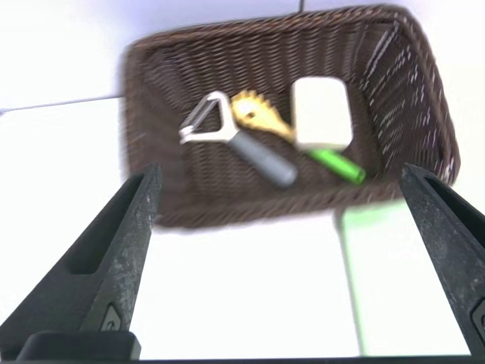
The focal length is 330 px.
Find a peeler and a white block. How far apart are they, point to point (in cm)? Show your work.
Peeler: pixel (234, 138), depth ≈ 38.6 cm
White block: pixel (321, 112), depth ≈ 36.5 cm
Offset across the image ≈ 10.2 cm
Depth offset = 38.6 - 36.5 = 2.1 cm
Distance = √(offset across the image² + depth offset²) = √(10.2² + 2.1²) = 10.4 cm
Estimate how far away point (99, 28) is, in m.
0.331
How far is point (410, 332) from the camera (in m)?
0.337
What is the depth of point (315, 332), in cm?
34.6
